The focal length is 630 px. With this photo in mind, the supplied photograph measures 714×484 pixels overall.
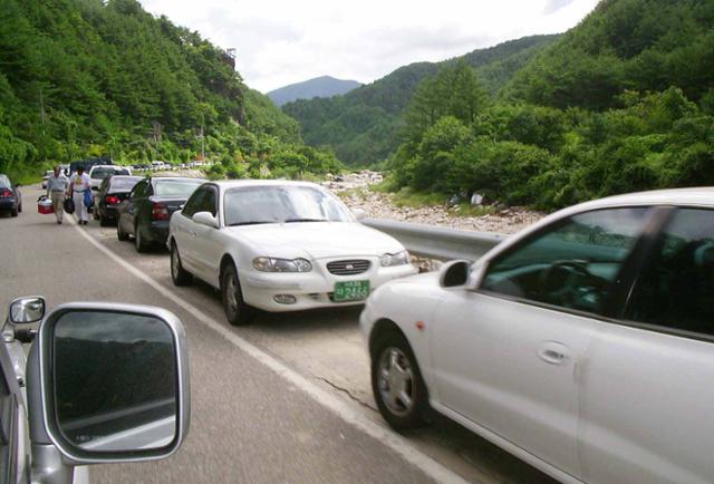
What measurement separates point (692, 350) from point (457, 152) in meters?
39.8

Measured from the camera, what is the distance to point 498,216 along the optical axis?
89.7ft

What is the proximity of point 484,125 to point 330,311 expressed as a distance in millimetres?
48656

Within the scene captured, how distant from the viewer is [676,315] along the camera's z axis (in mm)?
2336

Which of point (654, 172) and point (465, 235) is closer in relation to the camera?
point (465, 235)

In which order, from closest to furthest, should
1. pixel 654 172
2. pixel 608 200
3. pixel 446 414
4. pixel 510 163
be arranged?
pixel 608 200 → pixel 446 414 → pixel 654 172 → pixel 510 163

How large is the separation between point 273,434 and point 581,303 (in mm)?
2124

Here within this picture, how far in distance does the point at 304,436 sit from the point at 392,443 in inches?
21.8

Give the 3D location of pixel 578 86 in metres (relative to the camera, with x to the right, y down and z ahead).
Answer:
(26.47, -18.60, 74.81)

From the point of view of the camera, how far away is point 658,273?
2438mm

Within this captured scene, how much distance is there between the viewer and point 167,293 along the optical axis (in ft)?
27.3

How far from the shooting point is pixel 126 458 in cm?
141

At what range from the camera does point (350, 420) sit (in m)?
4.11

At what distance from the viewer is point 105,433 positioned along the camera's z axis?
4.71ft

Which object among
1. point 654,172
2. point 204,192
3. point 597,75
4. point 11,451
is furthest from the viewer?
point 597,75

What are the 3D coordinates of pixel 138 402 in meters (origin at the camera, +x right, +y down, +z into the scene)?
(-0.53, 0.39, 1.51)

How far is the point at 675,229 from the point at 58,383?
2.20m

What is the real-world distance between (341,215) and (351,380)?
3159 mm

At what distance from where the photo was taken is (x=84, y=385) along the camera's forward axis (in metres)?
1.47

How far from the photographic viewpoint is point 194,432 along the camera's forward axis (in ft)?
13.0

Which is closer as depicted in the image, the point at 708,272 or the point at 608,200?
the point at 708,272

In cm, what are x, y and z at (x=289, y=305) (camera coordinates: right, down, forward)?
(-66, 62, 616)

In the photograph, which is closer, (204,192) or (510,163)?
(204,192)
